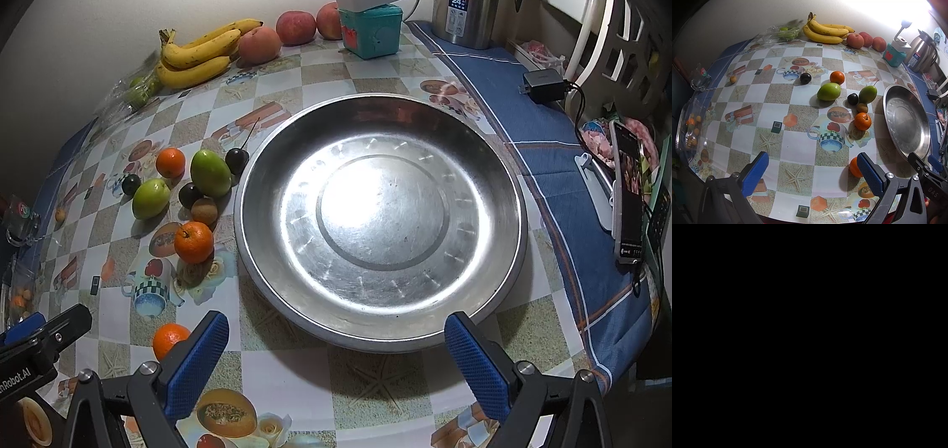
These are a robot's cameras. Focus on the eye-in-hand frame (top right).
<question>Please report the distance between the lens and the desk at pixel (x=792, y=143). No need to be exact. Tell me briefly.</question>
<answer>Somewhere near 20 centimetres.</answer>
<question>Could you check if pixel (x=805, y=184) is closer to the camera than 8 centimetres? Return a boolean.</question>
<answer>false</answer>
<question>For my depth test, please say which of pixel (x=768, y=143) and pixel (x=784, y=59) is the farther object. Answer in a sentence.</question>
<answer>That would be pixel (x=784, y=59).</answer>
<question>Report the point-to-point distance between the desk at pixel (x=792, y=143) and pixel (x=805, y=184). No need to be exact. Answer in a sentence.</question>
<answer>It's about 9 centimetres.</answer>
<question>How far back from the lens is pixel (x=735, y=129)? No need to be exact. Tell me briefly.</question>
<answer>Close to 21 centimetres.</answer>
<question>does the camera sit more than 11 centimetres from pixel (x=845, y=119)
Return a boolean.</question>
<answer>true</answer>
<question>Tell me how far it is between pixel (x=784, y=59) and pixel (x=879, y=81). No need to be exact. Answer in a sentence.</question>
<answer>That's roughly 31 centimetres.</answer>
